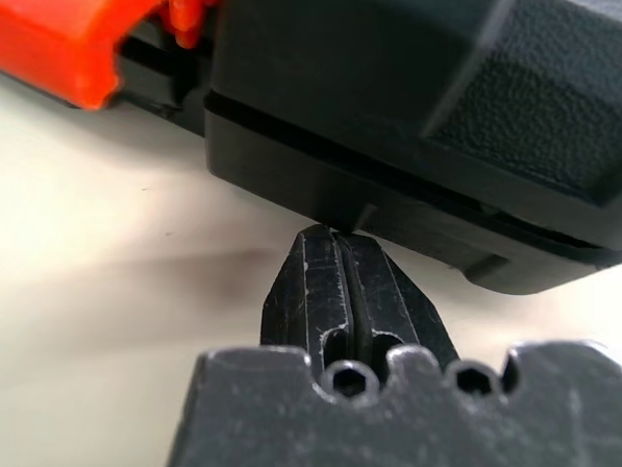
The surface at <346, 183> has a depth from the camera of 7.7 centimeters.
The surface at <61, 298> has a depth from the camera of 8.9 centimeters.
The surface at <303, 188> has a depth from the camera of 8.5 centimeters.
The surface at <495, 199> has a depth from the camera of 6.8 centimeters.
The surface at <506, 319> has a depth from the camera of 10.2 centimeters.
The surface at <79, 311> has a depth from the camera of 8.9 centimeters.
